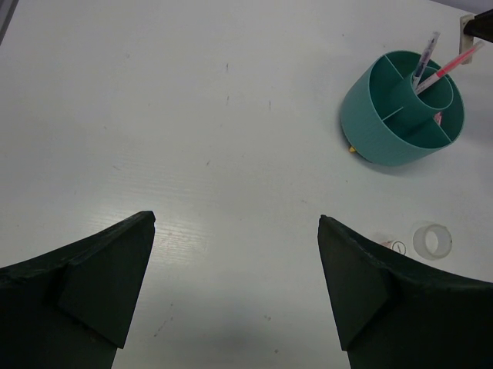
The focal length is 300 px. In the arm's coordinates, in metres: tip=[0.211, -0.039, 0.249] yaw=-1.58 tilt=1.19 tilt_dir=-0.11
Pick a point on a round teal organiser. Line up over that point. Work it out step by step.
Round teal organiser: at (403, 119)
Where the gripper would land: (196, 256)
Offset right in the picture ≈ 0.255 m
Offset up in the picture ≈ 0.178 m
Picture right, in the arm's axes = (cos(yaw), sin(yaw)) = (cos(-1.58), sin(-1.58)) = (-0.009, -1.000)
Picture up, in the arm's axes = (-sin(yaw), cos(yaw)) = (1.000, -0.009)
Move = offset right · picture right + offset up · picture up = 0.255 · (-0.009, -1.000) + 0.178 · (1.000, -0.009) = (0.176, -0.257) m
Target = tip + move = (0.211, -0.039) + (0.176, -0.257) = (0.387, -0.296) m
Length of the move = √(0.176² + (-0.257)²) = 0.311 m
Lined up before the move (within 0.02 m)? 0.311 ≥ 0.02, so no
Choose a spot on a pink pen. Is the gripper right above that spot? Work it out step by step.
Pink pen: at (478, 45)
Where the gripper would land: (196, 256)
Offset right in the picture ≈ 0.304 m
Offset up in the picture ≈ 0.239 m
Picture right, in the arm's axes = (cos(yaw), sin(yaw)) = (cos(-1.58), sin(-1.58)) = (-0.009, -1.000)
Picture up, in the arm's axes = (-sin(yaw), cos(yaw)) = (1.000, -0.009)
Move = offset right · picture right + offset up · picture up = 0.304 · (-0.009, -1.000) + 0.239 · (1.000, -0.009) = (0.236, -0.306) m
Target = tip + move = (0.211, -0.039) + (0.236, -0.306) = (0.447, -0.345) m
Length of the move = √(0.236² + (-0.306)²) = 0.386 m
Lined up (within 0.02 m)? 0.386 ≥ 0.02, so no
